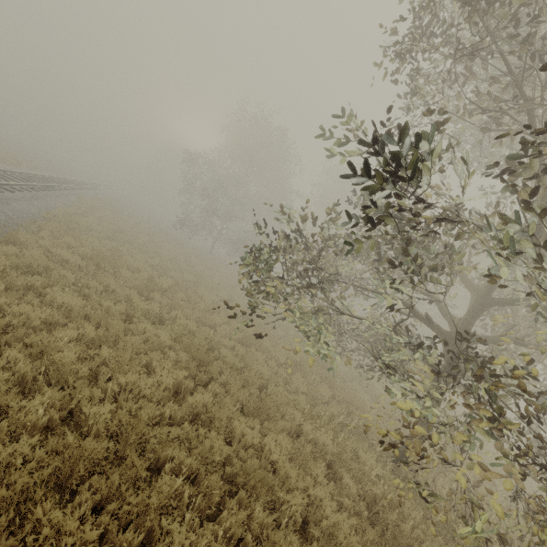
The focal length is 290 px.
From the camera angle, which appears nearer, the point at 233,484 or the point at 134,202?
the point at 233,484

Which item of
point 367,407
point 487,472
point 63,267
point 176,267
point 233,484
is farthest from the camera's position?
point 176,267

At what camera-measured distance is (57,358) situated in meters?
5.07

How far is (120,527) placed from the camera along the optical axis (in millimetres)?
3406

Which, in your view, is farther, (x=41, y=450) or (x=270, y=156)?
(x=270, y=156)

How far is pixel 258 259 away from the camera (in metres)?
8.00

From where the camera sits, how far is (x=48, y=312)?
21.9ft

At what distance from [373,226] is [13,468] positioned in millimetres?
5202

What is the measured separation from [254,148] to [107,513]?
3084 cm

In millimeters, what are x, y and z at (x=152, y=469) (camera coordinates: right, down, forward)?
(-1915, 3090, 4544)

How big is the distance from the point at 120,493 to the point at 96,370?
3143 mm

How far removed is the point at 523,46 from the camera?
15.0 ft

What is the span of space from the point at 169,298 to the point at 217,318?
227 cm

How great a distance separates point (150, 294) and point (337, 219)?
26.0 ft

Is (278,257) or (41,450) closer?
(41,450)

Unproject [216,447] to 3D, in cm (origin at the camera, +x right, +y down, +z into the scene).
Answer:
(-96, 294, 490)

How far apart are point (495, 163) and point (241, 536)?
601 cm

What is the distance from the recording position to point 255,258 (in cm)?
803

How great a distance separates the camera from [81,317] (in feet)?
24.0

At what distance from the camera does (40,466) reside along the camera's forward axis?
366cm

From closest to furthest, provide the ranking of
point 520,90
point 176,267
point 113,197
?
point 520,90, point 176,267, point 113,197

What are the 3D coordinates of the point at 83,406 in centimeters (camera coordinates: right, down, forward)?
(-294, 206, 445)

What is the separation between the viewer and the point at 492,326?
11.0 metres
